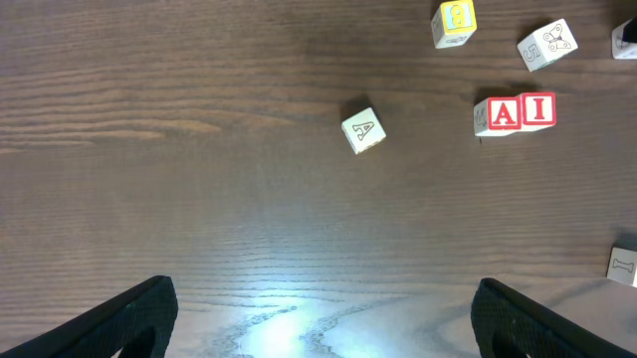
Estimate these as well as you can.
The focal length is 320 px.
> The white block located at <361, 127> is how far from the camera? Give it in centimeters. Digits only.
29.1
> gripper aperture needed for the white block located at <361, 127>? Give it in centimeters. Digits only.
3.0
